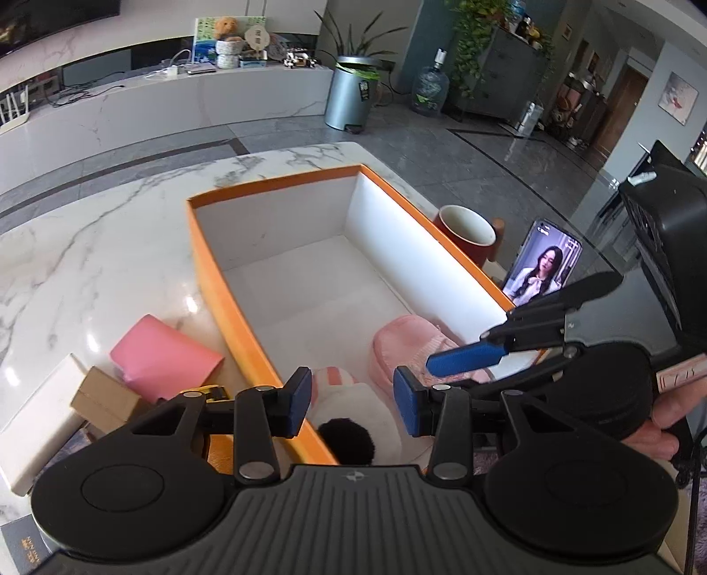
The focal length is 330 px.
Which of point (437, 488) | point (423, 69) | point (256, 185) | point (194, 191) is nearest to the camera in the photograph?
point (437, 488)

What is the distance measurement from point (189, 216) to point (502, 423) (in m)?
0.283

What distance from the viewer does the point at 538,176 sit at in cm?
212.3

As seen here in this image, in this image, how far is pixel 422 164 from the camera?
1.624 metres

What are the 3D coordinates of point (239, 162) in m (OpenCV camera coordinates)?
(-0.205, -0.238, 0.533)

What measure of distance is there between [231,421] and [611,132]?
5.744 metres

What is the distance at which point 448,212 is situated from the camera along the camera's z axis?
408 millimetres

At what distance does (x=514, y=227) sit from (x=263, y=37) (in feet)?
5.462

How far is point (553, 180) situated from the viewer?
2212 mm

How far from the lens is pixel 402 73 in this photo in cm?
209.5

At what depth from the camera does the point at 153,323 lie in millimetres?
286

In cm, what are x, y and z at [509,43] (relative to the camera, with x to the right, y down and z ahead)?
(129.6, -209.5, 191.5)

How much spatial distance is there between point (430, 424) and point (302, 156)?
59.2 cm

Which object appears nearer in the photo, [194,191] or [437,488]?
[437,488]

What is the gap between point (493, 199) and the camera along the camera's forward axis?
1.582 meters

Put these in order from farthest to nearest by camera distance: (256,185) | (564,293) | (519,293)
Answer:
1. (519,293)
2. (256,185)
3. (564,293)

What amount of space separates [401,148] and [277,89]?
76.5 centimetres

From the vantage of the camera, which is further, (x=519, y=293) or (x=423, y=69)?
(x=423, y=69)

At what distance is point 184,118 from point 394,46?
1.558 m

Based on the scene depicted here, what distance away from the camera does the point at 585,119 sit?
3503 millimetres

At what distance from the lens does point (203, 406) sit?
0.083m

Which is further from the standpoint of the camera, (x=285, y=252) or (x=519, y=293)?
(x=285, y=252)

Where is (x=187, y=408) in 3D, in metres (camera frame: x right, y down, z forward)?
(-0.047, 0.032, 0.081)
